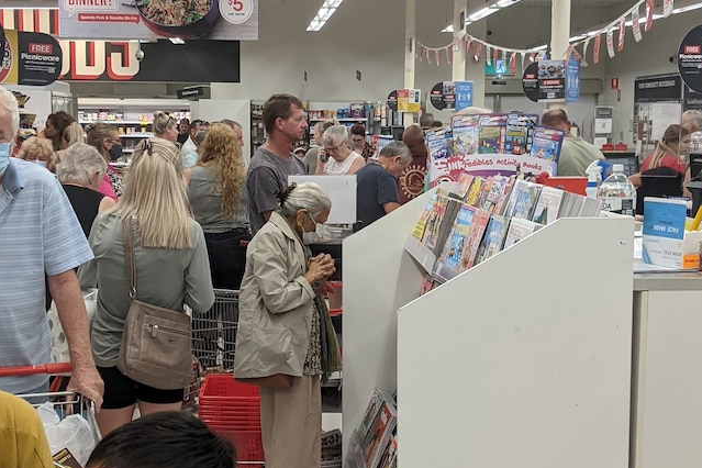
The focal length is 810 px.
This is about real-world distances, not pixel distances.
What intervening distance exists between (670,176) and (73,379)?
535 cm

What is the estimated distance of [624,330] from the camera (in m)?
2.64

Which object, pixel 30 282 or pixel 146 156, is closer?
pixel 30 282

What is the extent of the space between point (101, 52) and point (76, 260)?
16.8 metres

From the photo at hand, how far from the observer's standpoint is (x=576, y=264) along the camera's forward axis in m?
2.59

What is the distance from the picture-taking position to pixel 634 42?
2225cm

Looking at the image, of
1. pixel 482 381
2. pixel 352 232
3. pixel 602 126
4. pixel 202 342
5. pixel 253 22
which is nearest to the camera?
pixel 482 381

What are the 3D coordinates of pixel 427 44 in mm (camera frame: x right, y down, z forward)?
(1926, -4746, 20229)

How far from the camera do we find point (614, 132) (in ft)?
75.1

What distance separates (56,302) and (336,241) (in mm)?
3968

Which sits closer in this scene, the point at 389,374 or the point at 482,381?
the point at 482,381

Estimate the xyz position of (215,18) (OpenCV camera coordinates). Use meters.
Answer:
(-1.70, -2.71, 10.18)

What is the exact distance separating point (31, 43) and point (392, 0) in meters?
10.4

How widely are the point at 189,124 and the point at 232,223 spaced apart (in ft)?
27.6

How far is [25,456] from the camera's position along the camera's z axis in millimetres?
1476

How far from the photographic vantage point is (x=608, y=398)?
2.67m

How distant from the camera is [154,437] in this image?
53.8 inches

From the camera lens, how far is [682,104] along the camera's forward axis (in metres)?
17.5

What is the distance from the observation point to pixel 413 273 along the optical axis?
4166mm

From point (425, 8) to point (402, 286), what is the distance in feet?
55.6

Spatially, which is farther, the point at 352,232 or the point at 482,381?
the point at 352,232

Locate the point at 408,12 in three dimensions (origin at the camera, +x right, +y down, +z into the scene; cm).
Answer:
(120, -466, 1701)

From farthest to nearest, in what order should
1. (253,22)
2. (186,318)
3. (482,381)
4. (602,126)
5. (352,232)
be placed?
1. (602,126)
2. (253,22)
3. (352,232)
4. (186,318)
5. (482,381)
